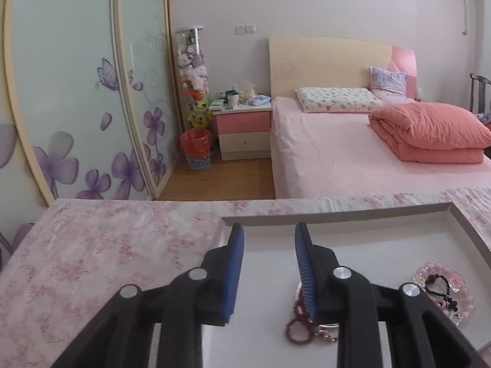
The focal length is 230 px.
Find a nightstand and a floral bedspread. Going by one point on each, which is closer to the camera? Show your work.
Nightstand: at (244, 127), depth ≈ 183.4 cm
Floral bedspread: at (86, 248), depth ≈ 24.6 cm
Depths: 24.6 < 183.4
Answer: floral bedspread
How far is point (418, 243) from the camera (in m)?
0.24
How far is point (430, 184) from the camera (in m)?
0.87
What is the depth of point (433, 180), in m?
0.89
